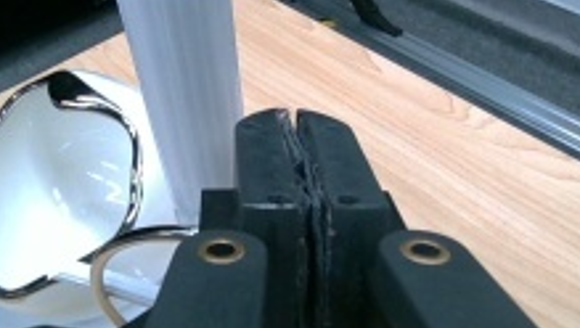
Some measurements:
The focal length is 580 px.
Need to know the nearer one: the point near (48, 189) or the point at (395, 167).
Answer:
point near (48, 189)
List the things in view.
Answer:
A black gripper, a pale upright post, a shiny white object with dark and silvery edges, a curved tube or cable, and a wood-grain surface are in view.
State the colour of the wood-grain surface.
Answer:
light tan brown
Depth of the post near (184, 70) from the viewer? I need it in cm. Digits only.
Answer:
10.0
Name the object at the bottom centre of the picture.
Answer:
a black robot gripper
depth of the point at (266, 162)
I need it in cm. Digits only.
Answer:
9.0
